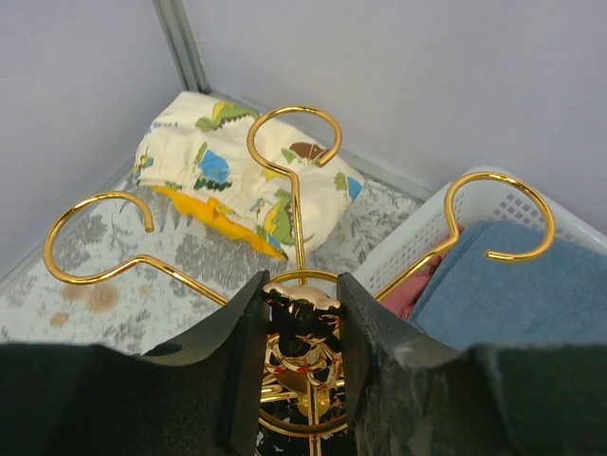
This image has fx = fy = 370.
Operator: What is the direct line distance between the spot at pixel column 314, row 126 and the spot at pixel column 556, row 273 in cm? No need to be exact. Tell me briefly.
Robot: About 39 centimetres.
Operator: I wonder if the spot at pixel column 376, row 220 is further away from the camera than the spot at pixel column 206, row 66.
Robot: No
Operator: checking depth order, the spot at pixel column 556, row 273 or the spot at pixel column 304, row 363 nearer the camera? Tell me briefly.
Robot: Closer: the spot at pixel column 304, row 363
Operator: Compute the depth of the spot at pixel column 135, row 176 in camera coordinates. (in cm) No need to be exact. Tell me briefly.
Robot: Estimated at 52 centimetres.
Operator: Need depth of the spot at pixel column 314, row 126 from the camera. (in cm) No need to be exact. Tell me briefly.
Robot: Somewhere near 59 centimetres.
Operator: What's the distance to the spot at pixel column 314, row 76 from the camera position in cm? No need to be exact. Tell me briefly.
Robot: Its depth is about 51 centimetres.
